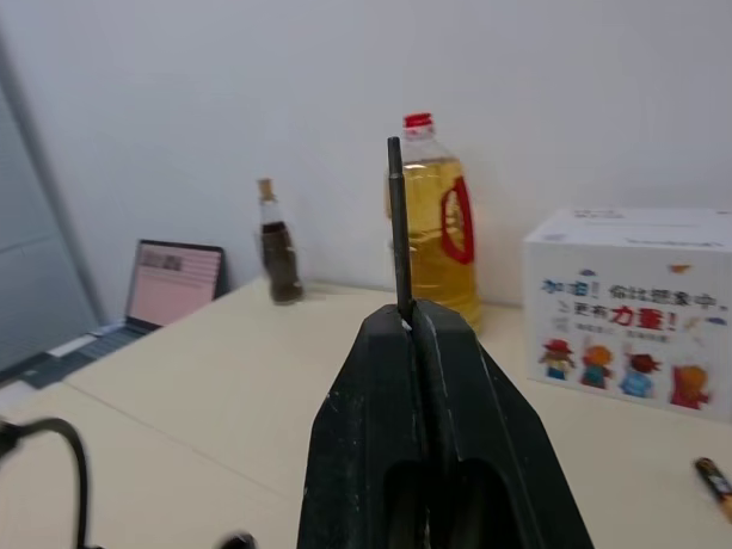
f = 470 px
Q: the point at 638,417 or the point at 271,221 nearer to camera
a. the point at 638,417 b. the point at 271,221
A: a
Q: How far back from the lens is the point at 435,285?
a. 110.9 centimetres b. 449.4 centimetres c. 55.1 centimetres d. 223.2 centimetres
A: c
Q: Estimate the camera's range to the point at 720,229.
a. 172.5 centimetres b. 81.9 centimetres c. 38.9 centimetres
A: c
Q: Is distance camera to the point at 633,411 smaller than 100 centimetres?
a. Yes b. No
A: a
